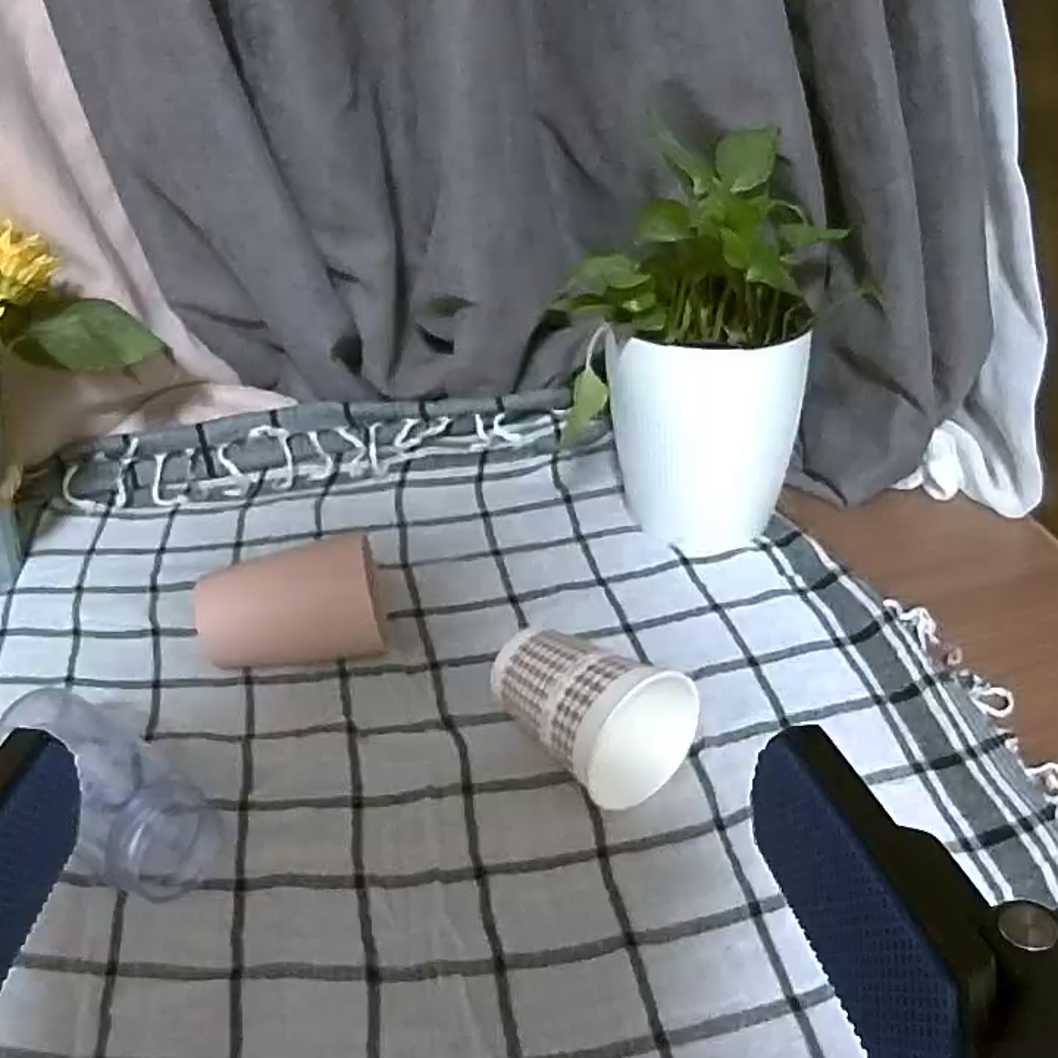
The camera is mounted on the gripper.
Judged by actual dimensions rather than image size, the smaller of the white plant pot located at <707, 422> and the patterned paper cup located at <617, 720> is the patterned paper cup.
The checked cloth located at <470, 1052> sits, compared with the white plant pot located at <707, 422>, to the left in the photo.
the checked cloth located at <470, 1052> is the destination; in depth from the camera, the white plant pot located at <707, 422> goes closer
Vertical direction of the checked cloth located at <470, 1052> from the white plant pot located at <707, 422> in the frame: down
